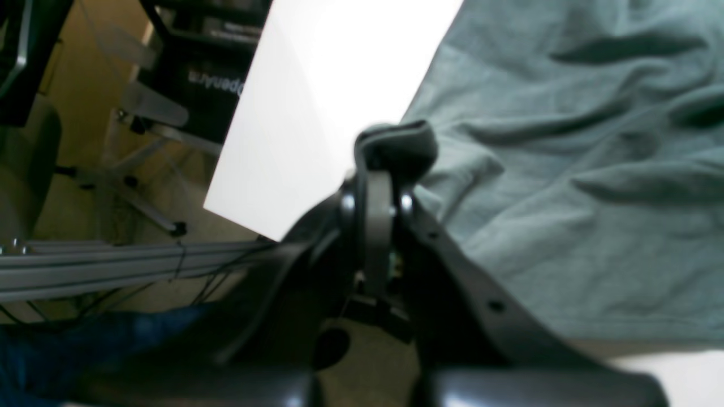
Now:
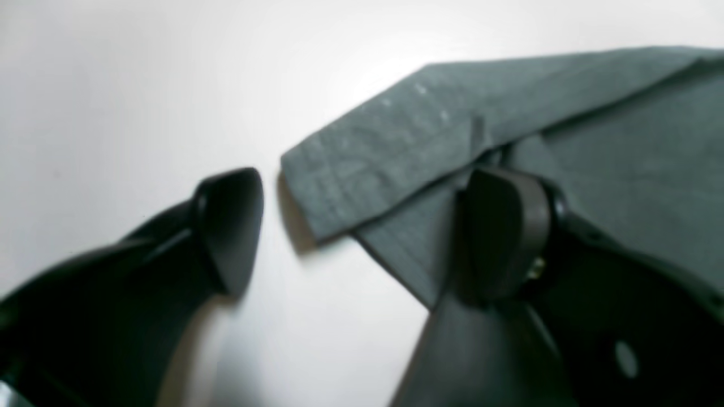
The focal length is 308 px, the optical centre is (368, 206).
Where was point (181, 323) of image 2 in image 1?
on the gripper
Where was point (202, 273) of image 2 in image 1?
on the gripper
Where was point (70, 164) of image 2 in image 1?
out of view
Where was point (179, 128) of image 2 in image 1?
out of view
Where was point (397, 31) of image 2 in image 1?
out of view
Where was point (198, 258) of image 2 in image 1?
on the gripper
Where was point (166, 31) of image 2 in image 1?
out of view
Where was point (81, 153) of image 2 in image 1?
out of view
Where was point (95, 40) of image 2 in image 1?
out of view
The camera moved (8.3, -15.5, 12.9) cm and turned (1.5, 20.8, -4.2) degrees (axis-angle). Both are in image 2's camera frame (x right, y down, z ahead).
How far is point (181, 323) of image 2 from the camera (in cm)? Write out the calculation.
In image 1: it moves with the camera, so can't triangulate
Estimated depth ≈ 7.3 cm
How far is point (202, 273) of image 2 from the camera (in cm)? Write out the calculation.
In image 1: it moves with the camera, so can't triangulate
Estimated depth ≈ 7.5 cm
